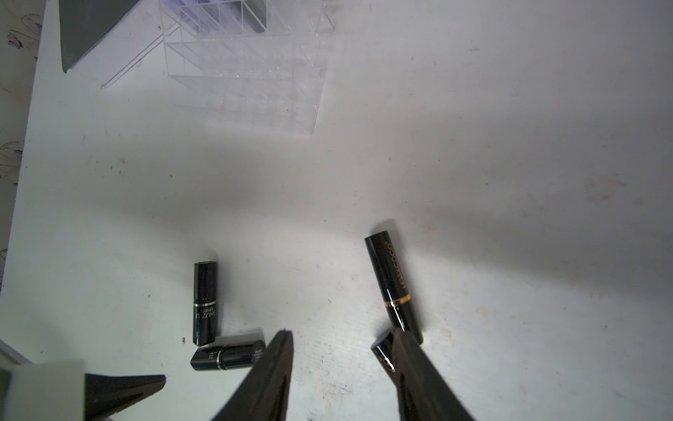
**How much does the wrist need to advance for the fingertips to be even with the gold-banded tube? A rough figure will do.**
Something like 0.07 metres.

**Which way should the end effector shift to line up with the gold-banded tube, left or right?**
It's right for the gold-banded tube.

